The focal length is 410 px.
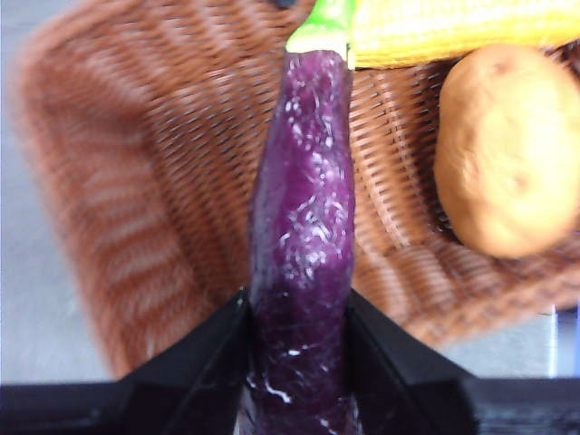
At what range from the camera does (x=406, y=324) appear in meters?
0.211

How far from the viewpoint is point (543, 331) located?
0.790 feet

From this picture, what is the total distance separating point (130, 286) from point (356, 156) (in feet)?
0.467

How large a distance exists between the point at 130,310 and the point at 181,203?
0.235 ft

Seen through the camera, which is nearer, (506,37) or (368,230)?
(506,37)

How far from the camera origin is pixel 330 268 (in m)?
0.096

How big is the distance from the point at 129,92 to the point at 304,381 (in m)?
0.210

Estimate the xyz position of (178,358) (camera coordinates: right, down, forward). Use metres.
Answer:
(-0.025, 0.030, 0.087)

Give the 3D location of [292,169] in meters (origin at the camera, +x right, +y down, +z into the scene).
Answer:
(-0.001, -0.011, 0.096)

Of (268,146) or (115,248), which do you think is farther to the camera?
(115,248)

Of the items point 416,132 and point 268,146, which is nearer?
point 268,146

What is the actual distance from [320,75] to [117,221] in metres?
0.164

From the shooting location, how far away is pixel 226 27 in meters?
0.224

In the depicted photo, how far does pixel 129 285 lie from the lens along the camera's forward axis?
0.216 m

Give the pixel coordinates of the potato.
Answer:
[507,149]

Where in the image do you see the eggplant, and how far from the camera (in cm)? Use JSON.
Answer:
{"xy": [303, 227], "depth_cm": 9.4}

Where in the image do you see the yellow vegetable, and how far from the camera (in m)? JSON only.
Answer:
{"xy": [452, 31], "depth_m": 0.196}

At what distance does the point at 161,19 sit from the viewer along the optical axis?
0.214 metres

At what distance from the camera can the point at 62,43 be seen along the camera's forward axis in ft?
0.694

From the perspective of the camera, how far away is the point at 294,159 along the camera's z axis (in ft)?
0.318
